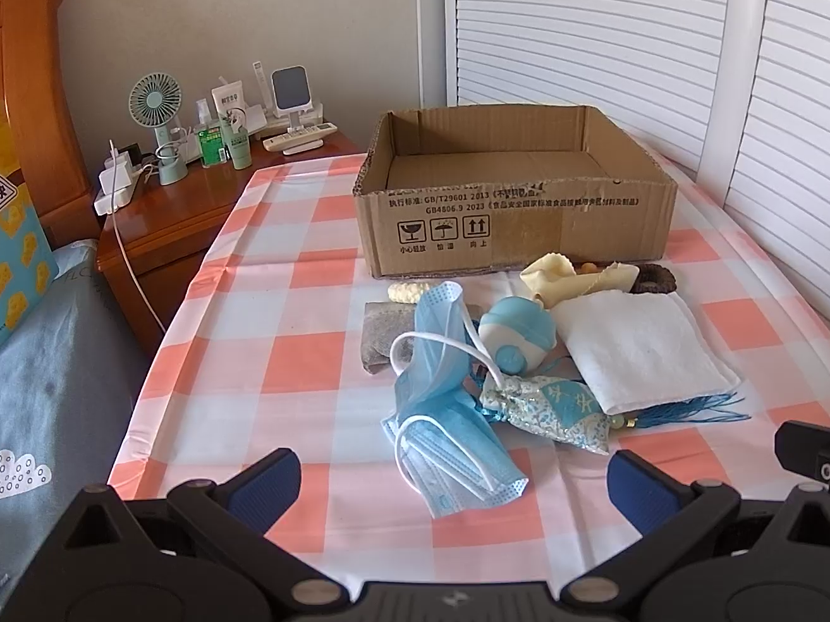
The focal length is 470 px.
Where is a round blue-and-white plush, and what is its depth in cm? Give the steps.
Position in the image: (518, 335)
Opposite edges: (497, 302), (540, 363)
Apparent size = √((540 − 497)² + (363 − 302)²) = 75 px
Real size ≈ 4.6 cm
Depth = focal length × real size / apparent size = 470 × 4.6 / 75 = 28.8 cm
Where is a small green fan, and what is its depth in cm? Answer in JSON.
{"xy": [157, 107], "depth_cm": 64.4}
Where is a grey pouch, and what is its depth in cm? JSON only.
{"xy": [382, 341], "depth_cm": 30.6}
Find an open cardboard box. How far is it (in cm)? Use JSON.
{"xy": [518, 221], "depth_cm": 35.1}
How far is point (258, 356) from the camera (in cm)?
32.4
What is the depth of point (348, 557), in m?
0.215
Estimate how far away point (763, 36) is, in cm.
36.0
